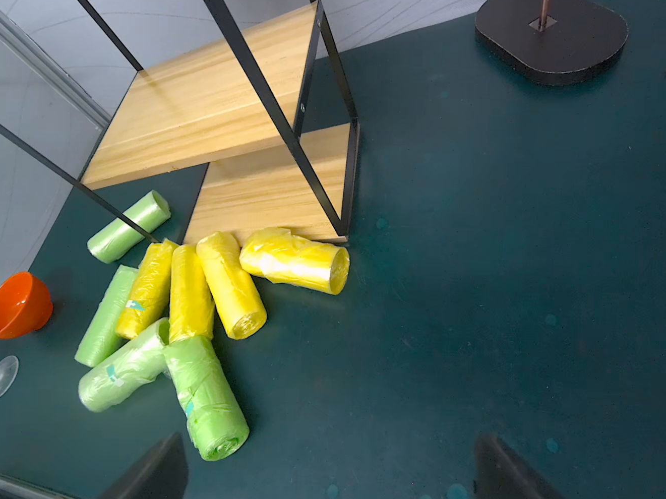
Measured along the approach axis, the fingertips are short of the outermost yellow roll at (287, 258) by 31 centimeters.
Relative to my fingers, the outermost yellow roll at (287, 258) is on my left.
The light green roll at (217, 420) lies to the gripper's left.
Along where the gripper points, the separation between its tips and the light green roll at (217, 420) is 18 centimeters.
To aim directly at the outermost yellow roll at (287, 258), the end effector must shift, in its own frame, down.
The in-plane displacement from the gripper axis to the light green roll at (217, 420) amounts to 11 centimeters to the left and 20 centimeters down.
